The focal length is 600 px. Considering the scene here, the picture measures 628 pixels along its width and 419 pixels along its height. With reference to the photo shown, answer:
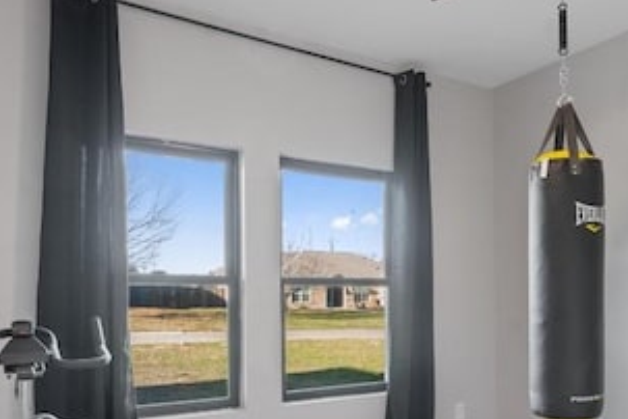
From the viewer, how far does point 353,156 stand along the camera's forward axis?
3994 millimetres

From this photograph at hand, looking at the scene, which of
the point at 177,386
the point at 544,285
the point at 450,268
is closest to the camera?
the point at 544,285

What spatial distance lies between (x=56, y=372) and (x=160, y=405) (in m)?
0.59

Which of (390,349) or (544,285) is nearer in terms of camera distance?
(544,285)

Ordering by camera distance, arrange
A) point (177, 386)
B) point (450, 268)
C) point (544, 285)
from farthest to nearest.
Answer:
point (450, 268) > point (177, 386) > point (544, 285)

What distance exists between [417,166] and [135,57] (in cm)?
177

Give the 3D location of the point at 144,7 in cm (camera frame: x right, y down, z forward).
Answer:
(-84, -102, 351)

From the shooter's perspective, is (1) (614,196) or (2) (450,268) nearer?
(1) (614,196)

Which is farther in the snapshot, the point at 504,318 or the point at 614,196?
the point at 504,318

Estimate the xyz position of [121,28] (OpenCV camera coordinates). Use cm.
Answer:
(-95, -90, 347)

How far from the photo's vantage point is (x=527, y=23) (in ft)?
11.5

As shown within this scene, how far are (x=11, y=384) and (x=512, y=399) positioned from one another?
10.1 feet

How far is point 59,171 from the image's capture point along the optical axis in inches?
122

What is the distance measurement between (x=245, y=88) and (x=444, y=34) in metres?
1.23

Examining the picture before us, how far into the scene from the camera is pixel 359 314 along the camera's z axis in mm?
3990

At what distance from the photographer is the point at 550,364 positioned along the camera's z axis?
2591 mm

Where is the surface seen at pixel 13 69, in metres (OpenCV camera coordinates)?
(-1.36, -0.62, 3.20)

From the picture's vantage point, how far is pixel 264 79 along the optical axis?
3.79 m

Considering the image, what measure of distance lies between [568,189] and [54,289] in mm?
2424

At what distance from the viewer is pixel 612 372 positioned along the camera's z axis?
330 cm

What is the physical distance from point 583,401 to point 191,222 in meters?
2.34

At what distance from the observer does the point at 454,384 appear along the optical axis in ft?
13.3

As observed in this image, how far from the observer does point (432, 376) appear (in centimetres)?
385
